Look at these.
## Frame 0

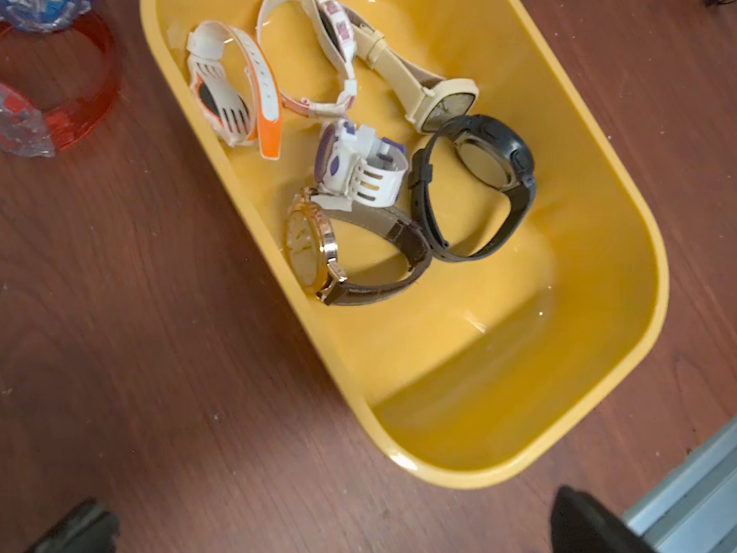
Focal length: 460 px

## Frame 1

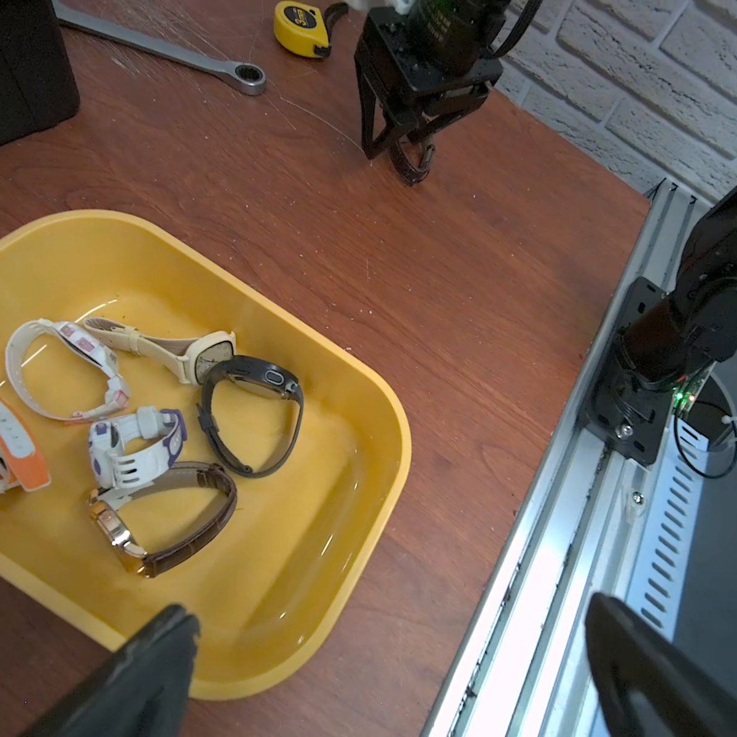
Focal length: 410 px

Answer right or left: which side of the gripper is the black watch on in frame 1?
left
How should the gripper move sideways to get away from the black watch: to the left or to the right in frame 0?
left
